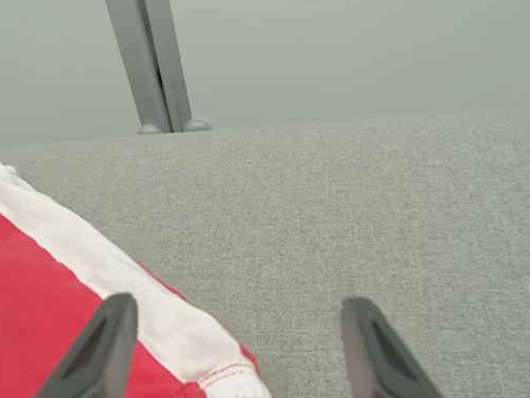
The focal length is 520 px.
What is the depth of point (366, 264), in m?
0.265
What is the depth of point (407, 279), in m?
0.255
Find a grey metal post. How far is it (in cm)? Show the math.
Location: (137, 7)
Edge pixels: (110, 18), (169, 3)
Size in the image = sqrt((169 - 110)^2 + (18 - 3)^2) = 61 px
Physical size: about 7.8 cm
Distance from the camera = focal length * physical size / size in the image = 520 * 7.8 / 61 = 66.5 cm
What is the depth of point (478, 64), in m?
0.637
